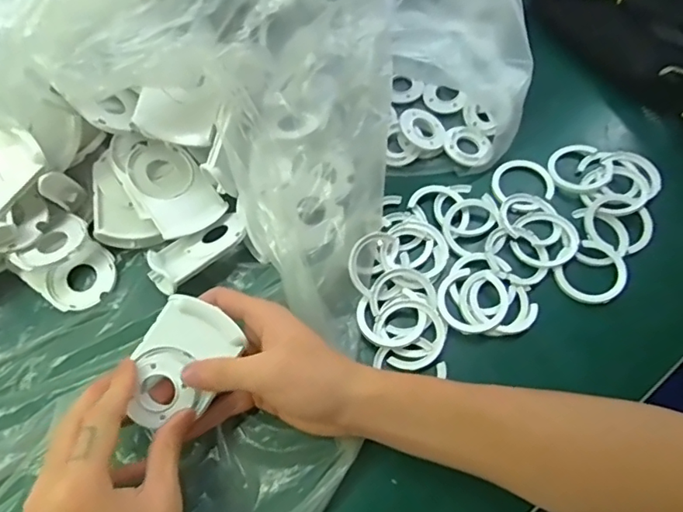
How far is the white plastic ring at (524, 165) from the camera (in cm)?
45.1
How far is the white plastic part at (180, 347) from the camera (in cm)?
33.2
